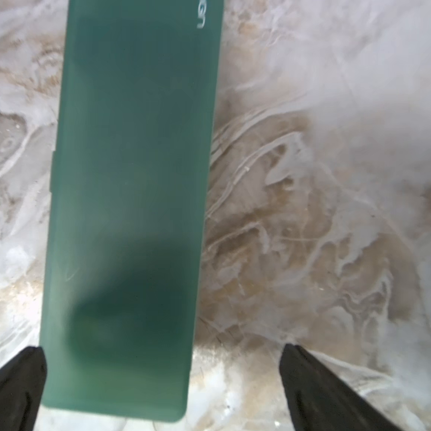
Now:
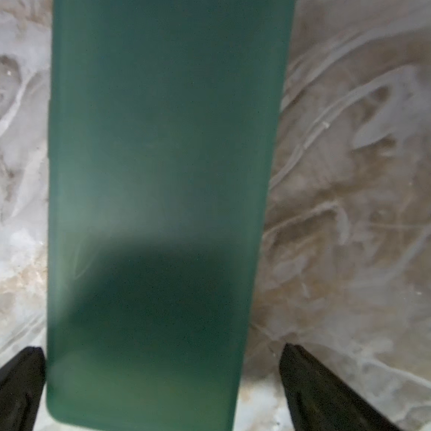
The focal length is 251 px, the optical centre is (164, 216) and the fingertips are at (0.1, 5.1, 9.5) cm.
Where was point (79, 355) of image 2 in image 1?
[70, 345]
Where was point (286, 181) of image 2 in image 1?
[222, 207]
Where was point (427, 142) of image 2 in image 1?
[313, 181]
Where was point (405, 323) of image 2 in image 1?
[315, 312]
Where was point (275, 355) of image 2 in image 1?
[223, 345]
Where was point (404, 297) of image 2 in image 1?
[311, 292]
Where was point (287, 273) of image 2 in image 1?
[227, 277]
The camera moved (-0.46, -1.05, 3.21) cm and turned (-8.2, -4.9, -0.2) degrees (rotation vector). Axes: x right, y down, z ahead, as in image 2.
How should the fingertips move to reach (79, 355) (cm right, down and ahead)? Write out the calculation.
In image 1: (70, 345)
Lens distortion: small
With the camera's turn undone = (70, 345) rotated by (8.2, 4.9, 0.2) degrees = (98, 299)
Parallax in y = 299 - 355 = -56 px
Pixels from centre = 299 - 216 = 83 px
Depth = (focal length * move down - pixels from centre * move ahead) / parallax = (251 * (-1.05) - 83 * 3.21) / (-56) = (-263.55 - 266.43) / (-56) = -529.98 / (-56) = 9.5 cm
Right of the camera ~ -3.2 cm
Down from the camera ~ 4.9 cm
Offset = (right, down, depth) - fingertips = (-3.2, 4.9, 9.5) - (0.1, 5.1, 9.5) = (-3.3, -0.2, 0.0) cm
Between the fingers? maybe
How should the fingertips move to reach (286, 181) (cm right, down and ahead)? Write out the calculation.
In image 1: (222, 207)
Lens distortion: small
With the camera's turn undone = (222, 207) rotated by (8.2, 4.9, 0.2) degrees = (246, 170)
Parallax in x = 246 - 286 = -40 px
Pixels from centre = 246 - 164 = 82 px
Depth = (focal length * move right - pixels from centre * move ahead) / parallax = (251 * (-0.46) - 82 * 3.21) / (-40) = (-115.46 - 263.22) / (-40) = -378.68 / (-40) = 9.5 cm
Right of the camera = (x - centre x) * depth / focal length = (286 - 164) * 9.5 / 251 = 4.6 cm
Down from the camera = (y - centre y) * depth / focal length = (181 - 216) * 9.5 / 251 = -1.3 cm
Offset = (right, down, depth) - fingertips = (4.6, -1.3, 9.5) - (0.1, 5.1, 9.5) = (4.5, -6.4, 0.0) cm
Between the fingers? no
